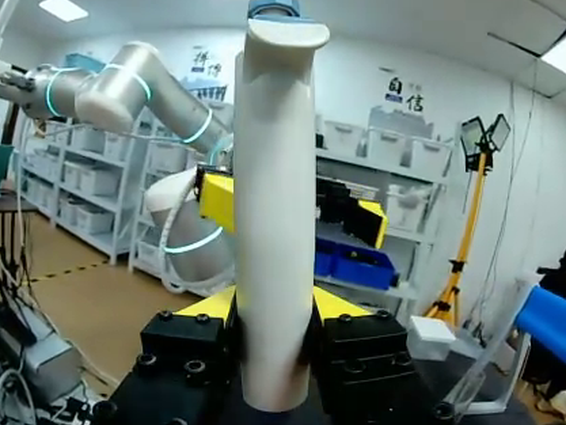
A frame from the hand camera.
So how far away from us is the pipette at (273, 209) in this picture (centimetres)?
Around 8 centimetres.

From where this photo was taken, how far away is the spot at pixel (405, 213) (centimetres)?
Its depth is about 181 centimetres.

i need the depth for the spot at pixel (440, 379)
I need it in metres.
Roughly 0.48 metres.

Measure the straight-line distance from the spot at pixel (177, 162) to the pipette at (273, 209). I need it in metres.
That's roughly 2.21 metres.

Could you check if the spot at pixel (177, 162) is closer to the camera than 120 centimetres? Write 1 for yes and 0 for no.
0

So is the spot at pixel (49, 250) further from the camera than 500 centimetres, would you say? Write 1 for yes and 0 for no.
0

